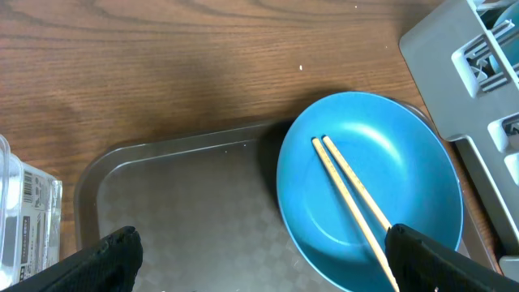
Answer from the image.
### What forward distance along the tool axis separates the fingertips from the brown tray at (184, 187), in mm? A rough figure will do.
That'd be 147 mm.

### aligned with the brown tray at (184, 187) within 50 mm?
no

